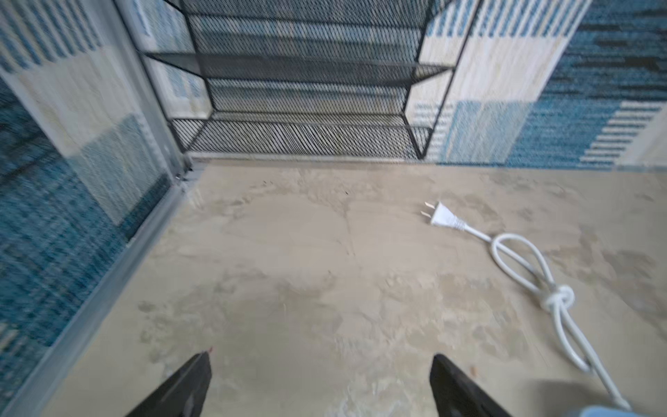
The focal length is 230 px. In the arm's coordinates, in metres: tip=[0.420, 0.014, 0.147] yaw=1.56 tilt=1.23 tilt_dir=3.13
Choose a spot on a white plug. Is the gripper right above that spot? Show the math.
White plug: at (443, 218)
Where the gripper would land: (322, 385)
Gap right in the image ≈ 0.155 m
Gap up in the image ≈ 0.163 m
Image right, in the arm's axes = (cos(yaw), sin(yaw)) = (cos(1.56), sin(1.56)) = (0.011, 1.000)
Image up, in the arm's axes = (-sin(yaw), cos(yaw)) = (-1.000, 0.011)
Move = gap right × image right + gap up × image up = 0.155 × (0.011, 1.000) + 0.163 × (-1.000, 0.011) = (-0.161, 0.157) m
Goal = tip + move = (0.420, 0.014) + (-0.161, 0.157) = (0.259, 0.171) m
Distance to move = √((-0.161)² + 0.157²) = 0.225 m
Lined up (within 0.02 m)? 0.225 ≥ 0.02, so no
